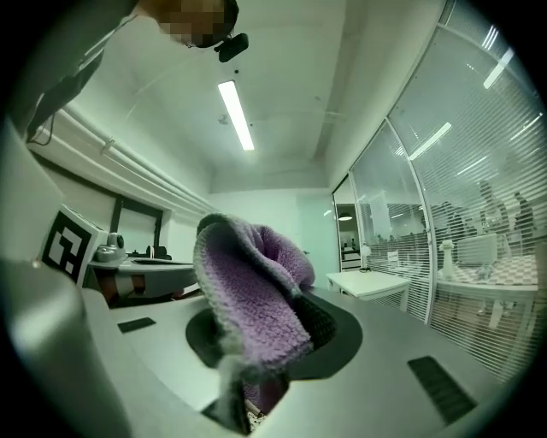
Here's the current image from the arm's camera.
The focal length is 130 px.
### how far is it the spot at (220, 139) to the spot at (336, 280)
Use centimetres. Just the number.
307

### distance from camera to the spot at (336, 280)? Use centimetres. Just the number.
128

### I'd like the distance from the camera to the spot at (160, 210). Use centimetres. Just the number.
195

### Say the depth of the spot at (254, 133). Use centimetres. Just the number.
223

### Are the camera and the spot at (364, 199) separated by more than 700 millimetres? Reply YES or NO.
YES.

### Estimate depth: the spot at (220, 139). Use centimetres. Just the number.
227

